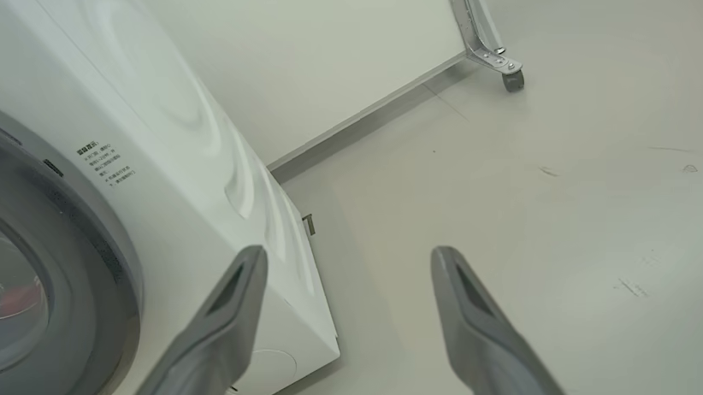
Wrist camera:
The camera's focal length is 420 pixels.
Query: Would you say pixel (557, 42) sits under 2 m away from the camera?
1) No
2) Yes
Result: 2
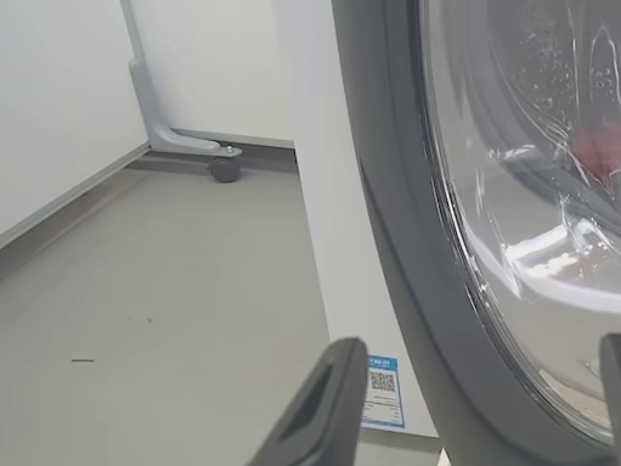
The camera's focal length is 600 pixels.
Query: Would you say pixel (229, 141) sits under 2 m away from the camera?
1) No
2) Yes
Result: 2
